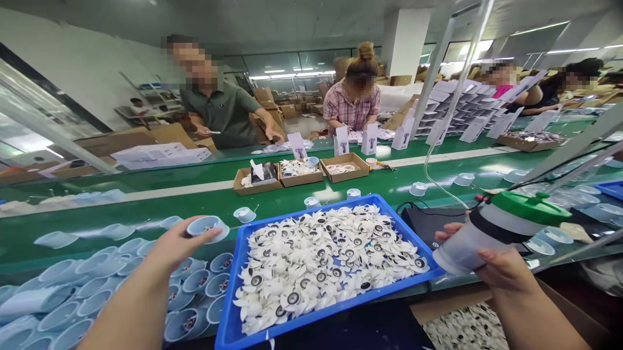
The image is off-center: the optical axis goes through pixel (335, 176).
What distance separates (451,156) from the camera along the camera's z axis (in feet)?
2.92

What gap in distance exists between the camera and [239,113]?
1.10m

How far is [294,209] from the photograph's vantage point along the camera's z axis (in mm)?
643

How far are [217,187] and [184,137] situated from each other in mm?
1928

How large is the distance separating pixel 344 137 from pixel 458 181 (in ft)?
2.02

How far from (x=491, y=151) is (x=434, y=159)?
1.288 ft

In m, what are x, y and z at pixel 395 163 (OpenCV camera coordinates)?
(0.317, -0.093, 0.811)

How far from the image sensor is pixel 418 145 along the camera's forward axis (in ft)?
3.73

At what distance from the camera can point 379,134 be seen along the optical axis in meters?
1.22

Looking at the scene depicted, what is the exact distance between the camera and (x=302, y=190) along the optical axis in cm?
72.5

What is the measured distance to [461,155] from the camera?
2.956 feet

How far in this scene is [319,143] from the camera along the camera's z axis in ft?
3.98

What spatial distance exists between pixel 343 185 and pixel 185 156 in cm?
114.2

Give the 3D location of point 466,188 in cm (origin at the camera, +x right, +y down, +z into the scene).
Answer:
(57.2, 6.5, 66.5)

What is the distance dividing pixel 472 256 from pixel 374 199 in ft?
1.01

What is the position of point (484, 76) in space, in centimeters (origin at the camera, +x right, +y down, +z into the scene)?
(125.3, -113.0, 128.5)

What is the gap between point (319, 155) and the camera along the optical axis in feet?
3.87
